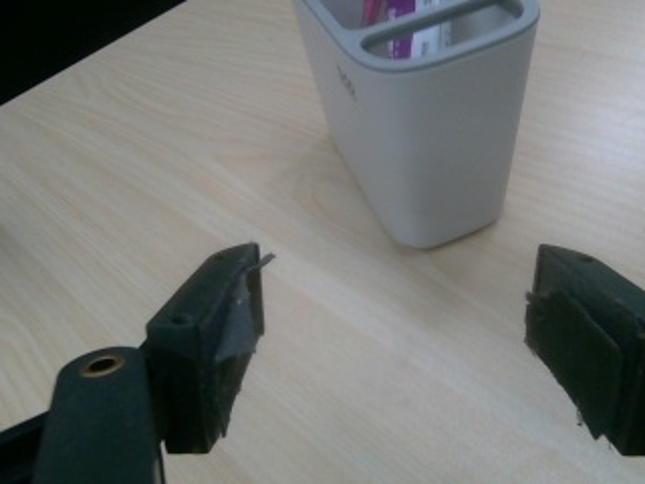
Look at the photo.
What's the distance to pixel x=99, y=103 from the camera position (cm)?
That's 42.5 cm.
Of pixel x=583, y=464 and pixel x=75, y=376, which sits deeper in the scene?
Pixel x=583, y=464 is the farther one.
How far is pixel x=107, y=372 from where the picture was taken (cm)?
The depth is 6.6 cm.
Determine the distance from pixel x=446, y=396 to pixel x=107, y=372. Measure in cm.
Somewhere around 15.9 cm.
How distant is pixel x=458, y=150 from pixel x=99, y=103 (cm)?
I'd say 36.7 cm.
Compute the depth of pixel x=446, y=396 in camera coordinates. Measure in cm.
That's 19.0 cm.
